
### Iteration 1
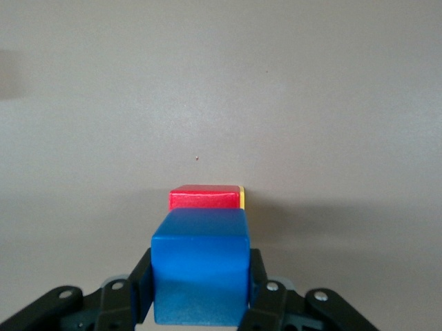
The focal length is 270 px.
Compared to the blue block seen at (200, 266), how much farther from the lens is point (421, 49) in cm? 12.7 cm

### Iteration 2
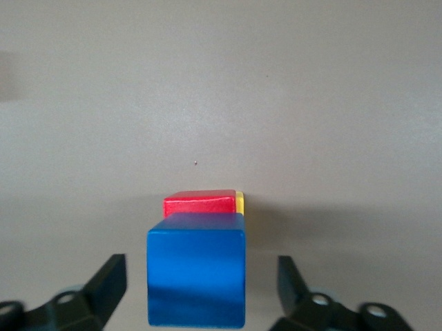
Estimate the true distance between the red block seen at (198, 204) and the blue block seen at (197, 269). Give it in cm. 5.8 cm
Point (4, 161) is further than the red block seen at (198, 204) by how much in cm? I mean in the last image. 10.3 cm
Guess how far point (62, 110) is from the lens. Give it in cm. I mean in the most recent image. 28.8 cm
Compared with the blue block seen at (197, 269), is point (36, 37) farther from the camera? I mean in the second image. Yep
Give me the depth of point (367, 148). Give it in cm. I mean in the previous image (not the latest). 27.0 cm
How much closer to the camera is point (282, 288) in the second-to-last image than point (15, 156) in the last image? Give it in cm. 17.8 cm
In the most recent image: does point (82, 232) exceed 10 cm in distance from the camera Yep
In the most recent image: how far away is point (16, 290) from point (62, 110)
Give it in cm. 20.5 cm
